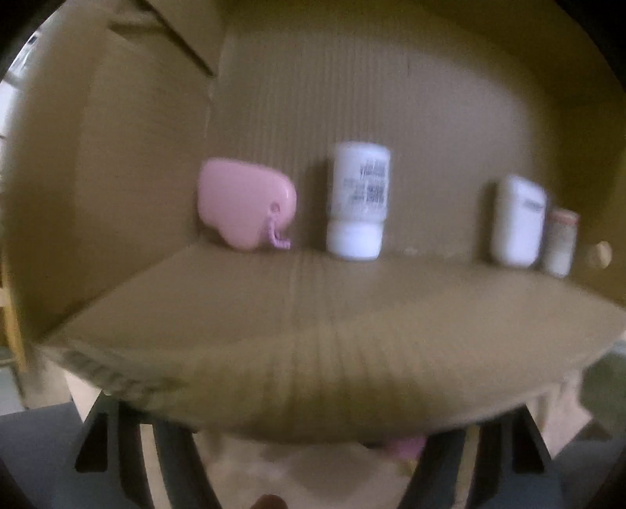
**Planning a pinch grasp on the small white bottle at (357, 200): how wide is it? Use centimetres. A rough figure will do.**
2 centimeters

